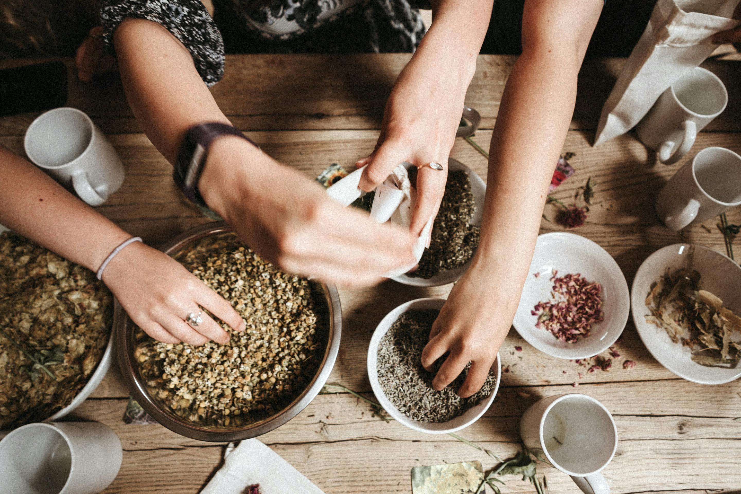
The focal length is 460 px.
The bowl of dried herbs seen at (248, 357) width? Somewhere near 25.5 centimetres.
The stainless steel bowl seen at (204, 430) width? Somewhere near 23.9 centimetres.
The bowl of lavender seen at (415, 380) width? Somewhere near 15.4 centimetres.
